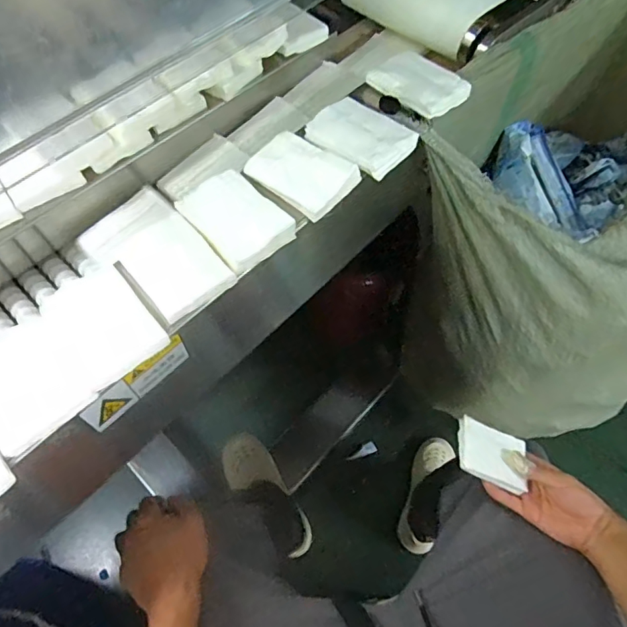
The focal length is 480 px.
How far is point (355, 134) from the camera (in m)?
0.508
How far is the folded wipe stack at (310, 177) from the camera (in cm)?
48.6
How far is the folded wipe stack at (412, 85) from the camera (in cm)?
55.1
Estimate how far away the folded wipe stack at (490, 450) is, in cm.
64.7
